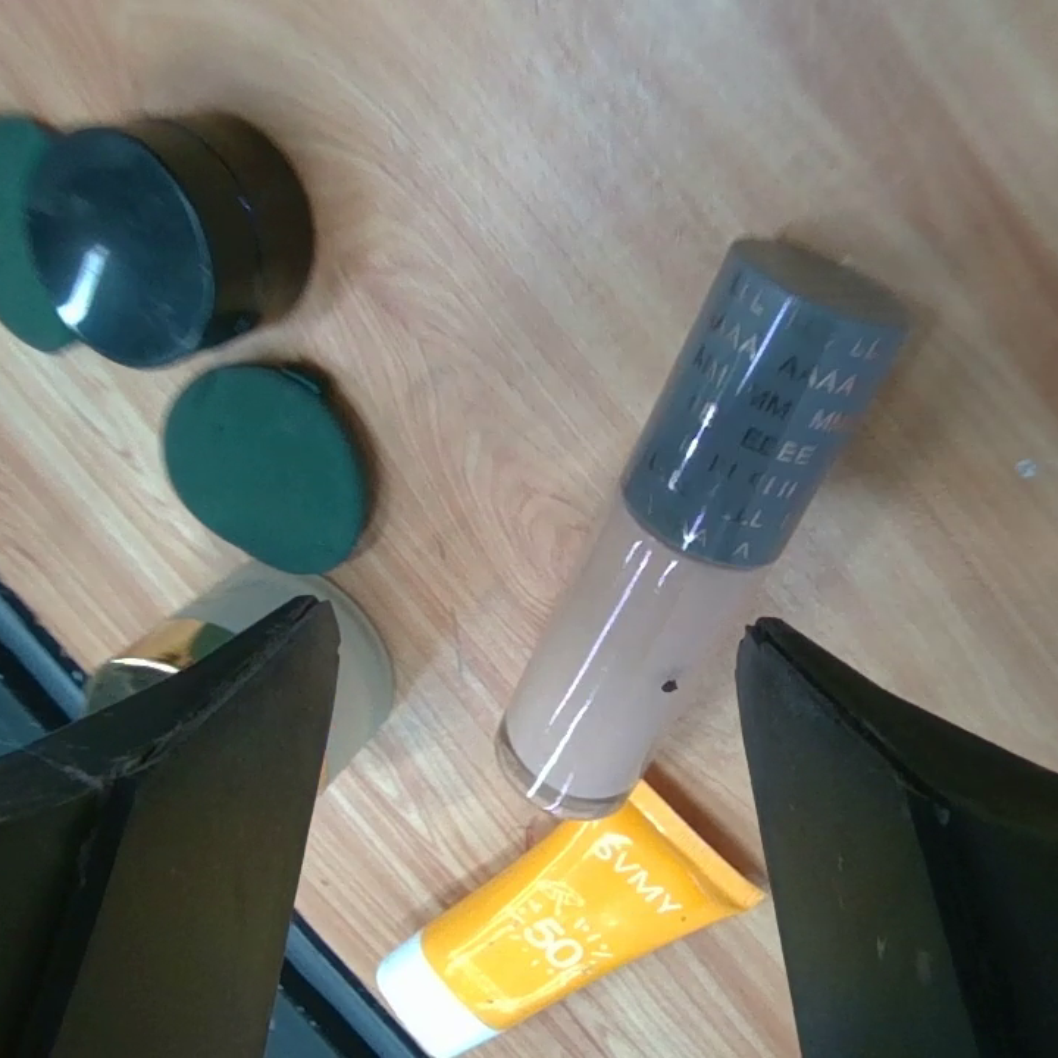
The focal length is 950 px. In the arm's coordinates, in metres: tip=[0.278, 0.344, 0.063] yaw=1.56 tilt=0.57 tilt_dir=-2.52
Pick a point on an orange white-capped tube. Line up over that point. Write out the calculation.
Orange white-capped tube: pixel (570, 936)
Spot straight below the gripper: (583, 566)
Gap right in the picture: about -0.007 m
Gap up in the picture: about -0.108 m
Picture right, in the arm's axes = (cos(yaw), sin(yaw)) = (cos(1.56), sin(1.56)) = (0.011, 1.000)
Picture up, in the arm's axes = (-sin(yaw), cos(yaw)) = (-1.000, 0.011)
Move = gap right * picture right + gap up * picture up = -0.007 * (0.011, 1.000) + (-0.108) * (-1.000, 0.011) = (0.108, -0.008) m
Target = tip + move = (0.278, 0.344) + (0.108, -0.008) = (0.386, 0.336) m
Length of the move = sqrt(0.108^2 + (-0.008)^2) = 0.108 m
Lined up before the move (within 0.02 m)? 0.108 >= 0.02, so no
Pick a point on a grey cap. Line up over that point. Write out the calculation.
Grey cap: pixel (706, 517)
Spot straight below the gripper: (583, 566)
Gap right in the picture: about 0.023 m
Gap up in the picture: about 0.014 m
Picture right, in the arm's axes = (cos(yaw), sin(yaw)) = (cos(1.56), sin(1.56)) = (0.011, 1.000)
Picture up, in the arm's axes = (-sin(yaw), cos(yaw)) = (-1.000, 0.011)
Move = gap right * picture right + gap up * picture up = 0.023 * (0.011, 1.000) + 0.014 * (-1.000, 0.011) = (-0.014, 0.023) m
Target = tip + move = (0.278, 0.344) + (-0.014, 0.023) = (0.264, 0.367) m
Length of the move = sqrt((-0.014)^2 + 0.023^2) = 0.027 m
Lined up before the move (within 0.02 m)? 0.027 >= 0.02, so no
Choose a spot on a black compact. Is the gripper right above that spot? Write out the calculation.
Black compact: pixel (150, 237)
Spot straight below the gripper: (583, 566)
Gap right in the picture: about -0.080 m
Gap up in the picture: about 0.056 m
Picture right, in the arm's axes = (cos(yaw), sin(yaw)) = (cos(1.56), sin(1.56)) = (0.011, 1.000)
Picture up, in the arm's axes = (-sin(yaw), cos(yaw)) = (-1.000, 0.011)
Move = gap right * picture right + gap up * picture up = -0.080 * (0.011, 1.000) + 0.056 * (-1.000, 0.011) = (-0.057, -0.079) m
Target = tip + move = (0.278, 0.344) + (-0.057, -0.079) = (0.221, 0.265) m
Length of the move = sqrt((-0.057)^2 + (-0.079)^2) = 0.097 m
Lined up (within 0.02 m)? 0.097 >= 0.02, so no
